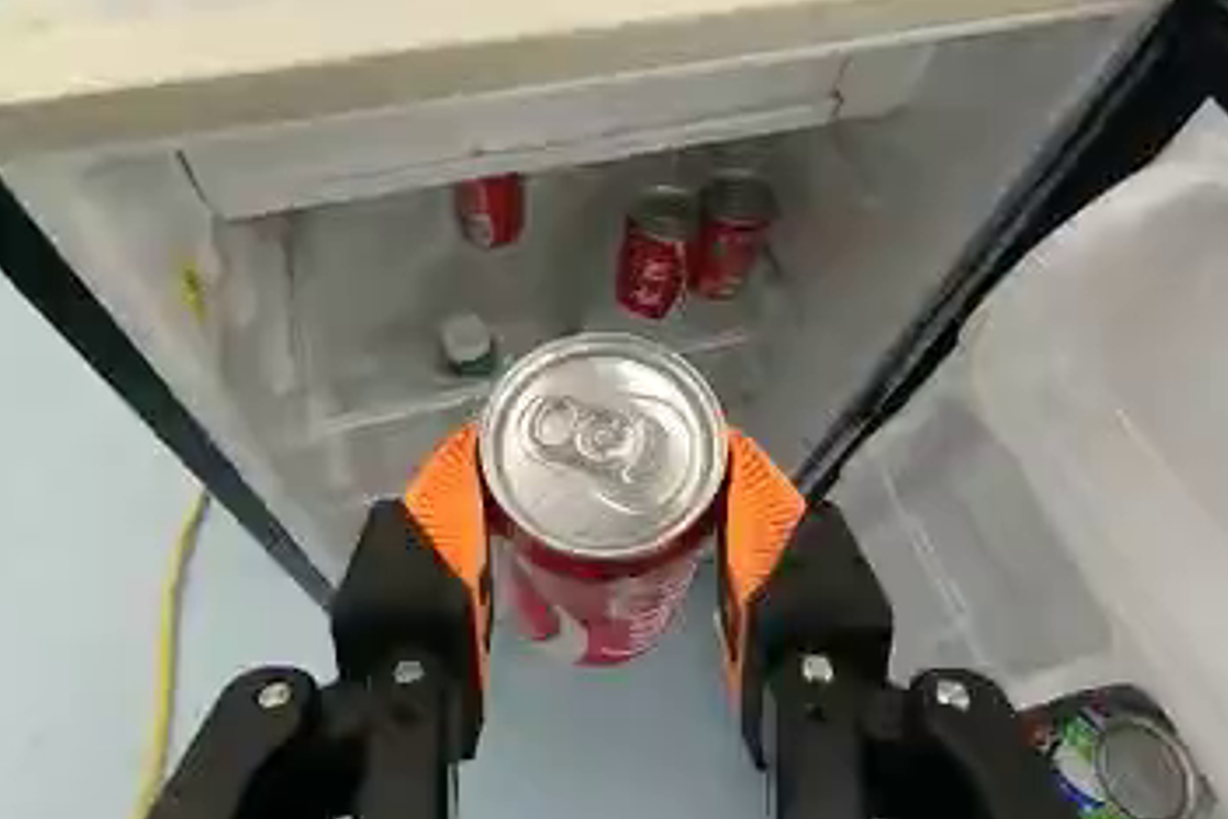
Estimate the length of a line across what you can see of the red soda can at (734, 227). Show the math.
Physical span ≈ 10.1 cm
Endpoints: (726, 297), (742, 172)
Span in pixels = √((742 − 726)² + (297 − 172)²) = 126 px
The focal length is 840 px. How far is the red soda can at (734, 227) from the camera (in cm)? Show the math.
Depth = focal length × physical span ÷ span in pixels = 840 × 10.1 ÷ 126 = 67.3 cm
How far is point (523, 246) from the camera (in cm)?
71.6
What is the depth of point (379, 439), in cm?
63.4
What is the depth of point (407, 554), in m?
0.150
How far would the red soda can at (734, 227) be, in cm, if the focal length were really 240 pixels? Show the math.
Depth = focal length × physical span ÷ span in pixels = 240 × 10.1 ÷ 126 = 19.2 cm
